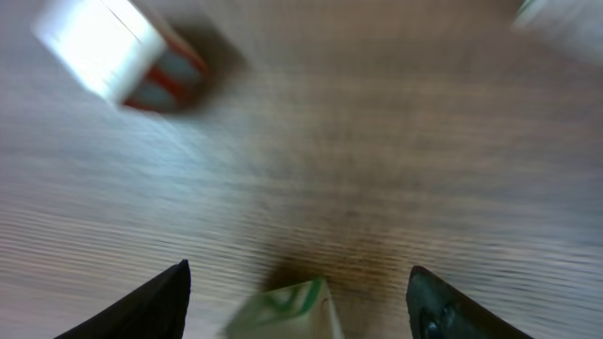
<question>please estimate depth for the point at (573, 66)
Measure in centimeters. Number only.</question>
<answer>10.4</answer>
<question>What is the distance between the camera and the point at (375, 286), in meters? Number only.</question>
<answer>0.117</answer>
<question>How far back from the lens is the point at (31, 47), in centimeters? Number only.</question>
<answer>14.9</answer>
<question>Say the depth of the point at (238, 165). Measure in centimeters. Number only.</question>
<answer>12.7</answer>
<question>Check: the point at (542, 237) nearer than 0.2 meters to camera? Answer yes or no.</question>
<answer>Yes</answer>
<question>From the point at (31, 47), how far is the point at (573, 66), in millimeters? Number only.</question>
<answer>231</answer>
